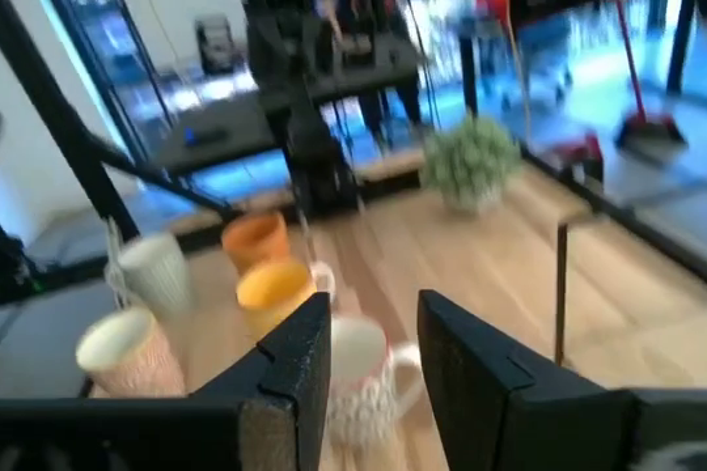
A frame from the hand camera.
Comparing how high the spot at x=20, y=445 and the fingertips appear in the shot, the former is lower.
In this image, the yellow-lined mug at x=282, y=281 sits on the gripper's left.
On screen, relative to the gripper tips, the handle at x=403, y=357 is lower.
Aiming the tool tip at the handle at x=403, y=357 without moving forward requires 46 millimetres right and 162 millimetres down.
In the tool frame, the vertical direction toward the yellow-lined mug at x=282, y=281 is down.
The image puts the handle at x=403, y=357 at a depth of 352 millimetres.
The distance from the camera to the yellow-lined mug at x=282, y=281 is 494 millimetres.
